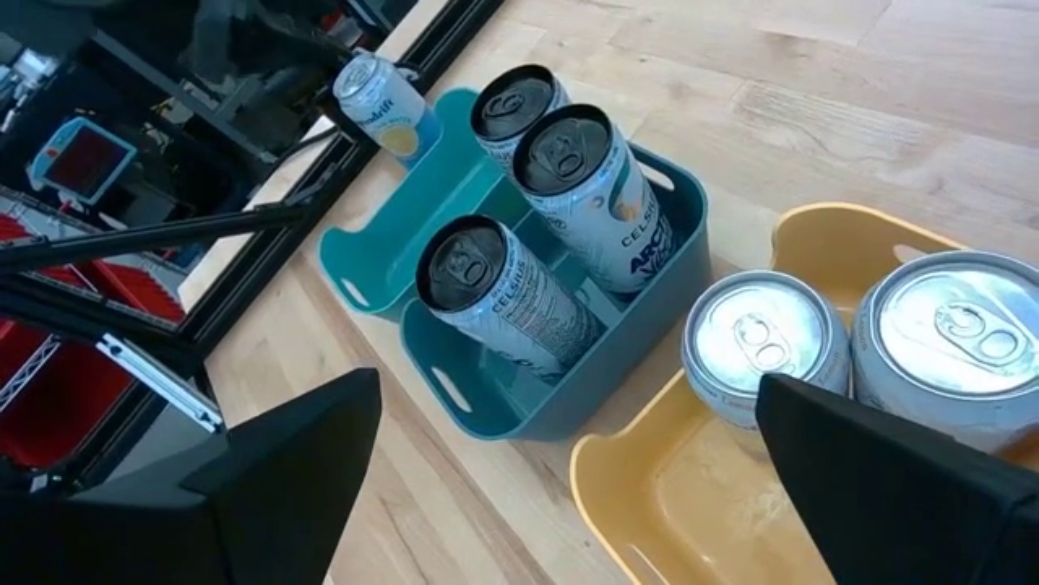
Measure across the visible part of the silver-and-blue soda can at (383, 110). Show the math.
Physical span ≈ 6.5 cm
Endpoints: (363, 131), (410, 84)
Span in pixels = √((410 − 363)² + (131 − 84)²) = 66 px
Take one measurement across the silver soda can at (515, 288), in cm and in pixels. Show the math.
Physical span ≈ 5.2 cm
Endpoints: (469, 335), (541, 263)
Span in pixels = √((541 − 469)² + (335 − 263)²) = 102 px
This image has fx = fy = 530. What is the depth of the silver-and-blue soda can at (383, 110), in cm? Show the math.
Depth = focal length × physical span ÷ span in pixels = 530 × 6.5 ÷ 66 = 52.2 cm
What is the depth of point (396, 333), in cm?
49.7
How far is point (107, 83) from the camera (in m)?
2.29
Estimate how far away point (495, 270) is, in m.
0.25
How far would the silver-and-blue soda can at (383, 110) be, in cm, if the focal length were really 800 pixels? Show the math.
Depth = focal length × physical span ÷ span in pixels = 800 × 6.5 ÷ 66 = 78.8 cm
